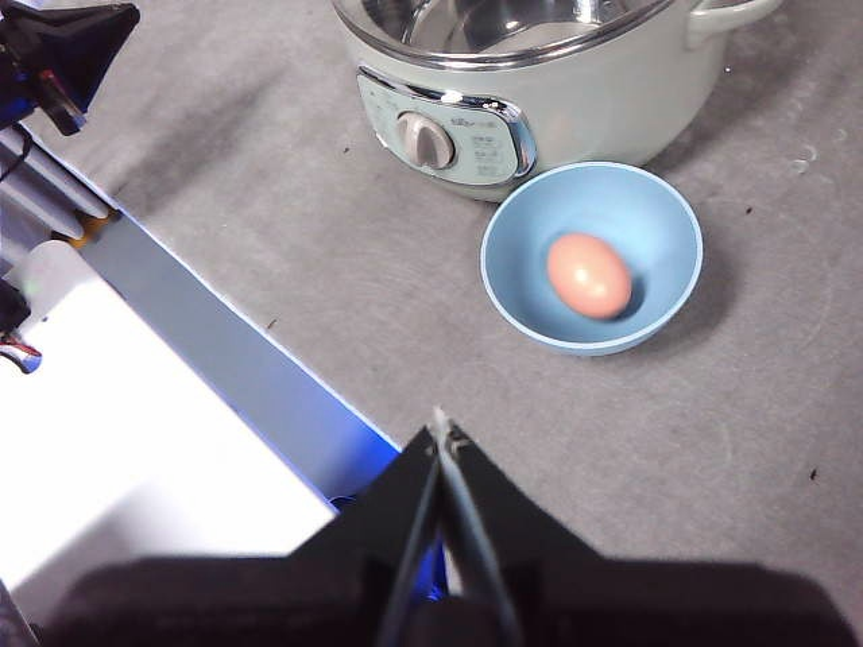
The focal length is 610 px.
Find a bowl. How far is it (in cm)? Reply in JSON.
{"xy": [519, 289], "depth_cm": 37.4}
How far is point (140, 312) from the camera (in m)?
0.474
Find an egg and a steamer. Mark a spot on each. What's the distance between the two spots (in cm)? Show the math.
Egg: pixel (589, 275), depth ≈ 35.0 cm
Steamer: pixel (592, 108), depth ≈ 33.0 cm
Gap across the image ≈ 8.9 cm
Depth gap = 35.0 - 33.0 = 2.0 cm
Straight-line distance = √(gap across the image² + depth gap²) = √(8.9² + 2.0²) = 9.1 cm
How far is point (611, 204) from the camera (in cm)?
37.3
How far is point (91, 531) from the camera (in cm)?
40.1
